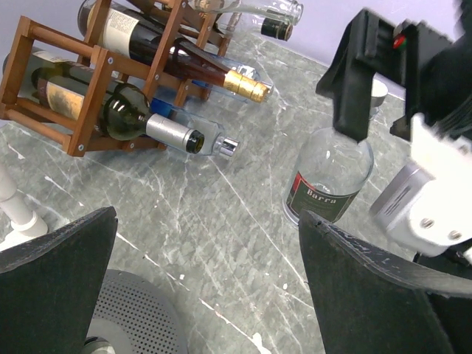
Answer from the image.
If you cut the photo in half but wanted to keep the dark grey perforated disc, which half would you throw away, left or right?
right
If you swept your eyes up from the bottom edge of the picture, which of the dark grey perforated disc or the silver cap seen at <229, 144> would you come to first?
the dark grey perforated disc
Trimming the picture strip by strip from its bottom, does the silver cap seen at <229, 144> survive longer than the dark grey perforated disc?
yes
Would shifting the silver cap seen at <229, 144> a little to the right in the picture bring it closer to the dark grey perforated disc there?
no
